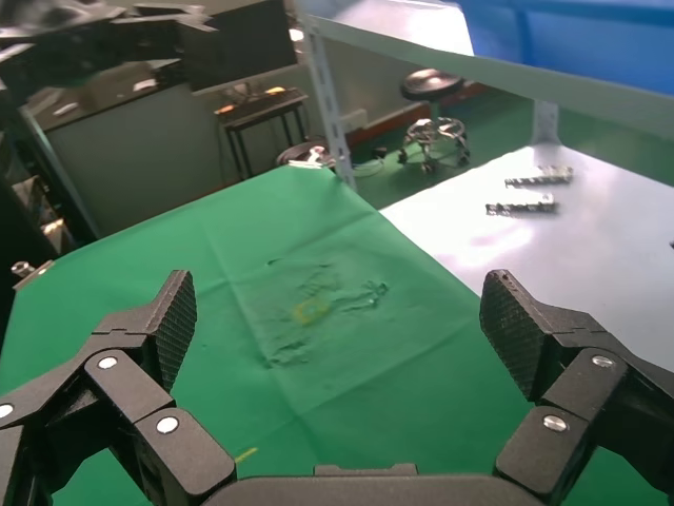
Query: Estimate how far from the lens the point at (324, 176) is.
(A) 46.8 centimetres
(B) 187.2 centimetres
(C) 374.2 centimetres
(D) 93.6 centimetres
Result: (D) 93.6 centimetres
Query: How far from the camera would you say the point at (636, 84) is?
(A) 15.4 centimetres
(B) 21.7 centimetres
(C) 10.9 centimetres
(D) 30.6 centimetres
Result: (D) 30.6 centimetres
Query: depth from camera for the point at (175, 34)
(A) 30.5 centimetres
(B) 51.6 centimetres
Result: (A) 30.5 centimetres
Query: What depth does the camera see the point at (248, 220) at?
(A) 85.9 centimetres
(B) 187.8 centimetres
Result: (A) 85.9 centimetres
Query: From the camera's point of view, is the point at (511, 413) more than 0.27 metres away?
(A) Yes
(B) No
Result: (A) Yes
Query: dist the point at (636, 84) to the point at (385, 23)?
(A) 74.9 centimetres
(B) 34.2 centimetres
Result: (B) 34.2 centimetres
